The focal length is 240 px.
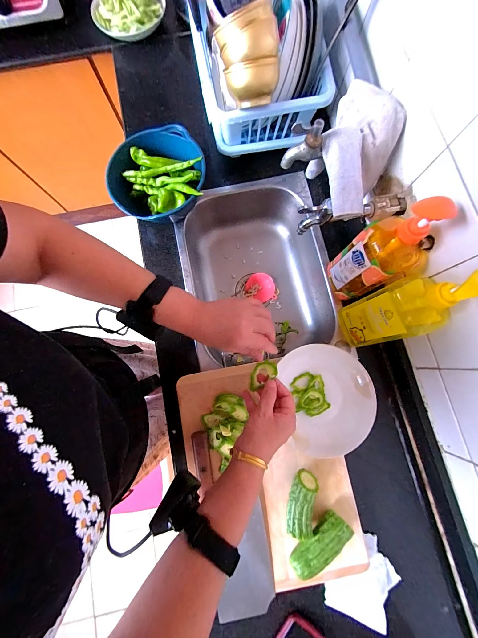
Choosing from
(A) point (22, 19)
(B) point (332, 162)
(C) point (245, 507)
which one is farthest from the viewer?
(A) point (22, 19)

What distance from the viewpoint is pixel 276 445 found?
1.107 feet

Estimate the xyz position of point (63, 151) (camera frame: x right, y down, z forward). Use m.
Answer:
(-0.801, -0.766, 1.117)

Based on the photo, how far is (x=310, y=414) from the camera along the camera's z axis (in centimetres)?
47.6

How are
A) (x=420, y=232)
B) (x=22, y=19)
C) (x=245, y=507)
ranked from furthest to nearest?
(x=22, y=19)
(x=420, y=232)
(x=245, y=507)

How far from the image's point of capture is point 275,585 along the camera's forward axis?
1.457 feet

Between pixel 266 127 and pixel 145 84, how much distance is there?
0.529m

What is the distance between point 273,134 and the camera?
59.2 cm

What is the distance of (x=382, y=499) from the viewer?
0.503 metres

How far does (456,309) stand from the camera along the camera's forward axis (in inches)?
15.46

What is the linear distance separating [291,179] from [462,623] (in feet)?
3.236

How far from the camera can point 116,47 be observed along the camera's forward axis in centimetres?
74.1

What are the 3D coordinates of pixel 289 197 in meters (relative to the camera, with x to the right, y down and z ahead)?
(0.129, -0.313, 0.630)

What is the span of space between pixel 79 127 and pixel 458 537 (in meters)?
1.722

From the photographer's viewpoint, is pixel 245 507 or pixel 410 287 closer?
pixel 245 507

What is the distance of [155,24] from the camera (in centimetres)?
71.3

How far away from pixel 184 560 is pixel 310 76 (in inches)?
32.28

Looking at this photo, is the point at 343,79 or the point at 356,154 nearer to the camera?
the point at 356,154

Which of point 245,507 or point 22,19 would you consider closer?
point 245,507

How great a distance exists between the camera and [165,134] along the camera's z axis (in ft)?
1.781

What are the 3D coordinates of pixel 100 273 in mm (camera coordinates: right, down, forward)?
(-171, -55, 300)

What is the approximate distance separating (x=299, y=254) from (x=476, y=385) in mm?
483

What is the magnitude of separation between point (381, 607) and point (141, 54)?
147.9 centimetres
